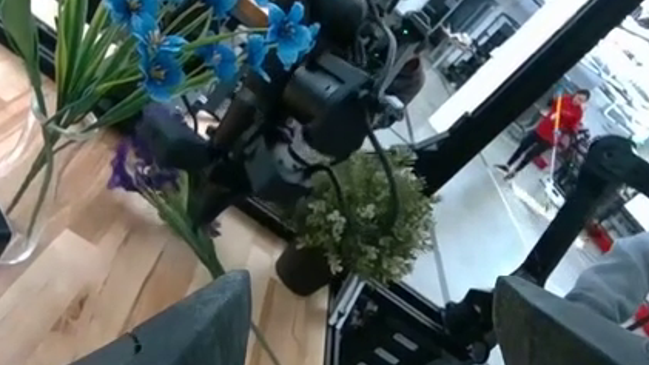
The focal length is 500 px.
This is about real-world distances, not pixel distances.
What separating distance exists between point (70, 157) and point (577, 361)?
552 mm

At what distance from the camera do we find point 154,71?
30.3cm

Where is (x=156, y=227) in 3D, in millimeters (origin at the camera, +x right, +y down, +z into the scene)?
(-188, 50, 559)

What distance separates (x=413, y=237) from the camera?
0.57 metres

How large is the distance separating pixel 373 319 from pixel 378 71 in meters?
0.44

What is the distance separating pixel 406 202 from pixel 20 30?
0.39 metres

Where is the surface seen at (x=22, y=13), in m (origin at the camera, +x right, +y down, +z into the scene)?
(-0.180, -0.101, 0.304)

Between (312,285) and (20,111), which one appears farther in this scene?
(312,285)

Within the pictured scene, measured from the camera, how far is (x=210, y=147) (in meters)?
0.46

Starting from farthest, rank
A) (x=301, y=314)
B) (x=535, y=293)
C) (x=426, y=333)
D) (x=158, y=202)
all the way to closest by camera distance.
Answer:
(x=426, y=333), (x=301, y=314), (x=158, y=202), (x=535, y=293)

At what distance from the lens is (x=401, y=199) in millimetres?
561

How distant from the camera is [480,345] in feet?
2.60

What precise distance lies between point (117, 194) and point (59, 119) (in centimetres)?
21.4

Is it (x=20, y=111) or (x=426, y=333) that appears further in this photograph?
(x=426, y=333)

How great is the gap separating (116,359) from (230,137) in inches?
15.95

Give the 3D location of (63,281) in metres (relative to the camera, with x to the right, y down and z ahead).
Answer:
(-0.228, 0.086, 0.433)

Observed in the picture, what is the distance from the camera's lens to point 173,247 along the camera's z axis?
1.813 feet

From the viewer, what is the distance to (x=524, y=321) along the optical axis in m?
0.09

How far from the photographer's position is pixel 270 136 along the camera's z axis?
46.2cm

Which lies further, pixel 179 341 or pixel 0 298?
pixel 0 298

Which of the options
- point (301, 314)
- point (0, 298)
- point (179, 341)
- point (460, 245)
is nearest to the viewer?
point (179, 341)

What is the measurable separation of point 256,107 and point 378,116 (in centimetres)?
11.0

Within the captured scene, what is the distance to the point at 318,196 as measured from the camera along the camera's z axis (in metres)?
0.55
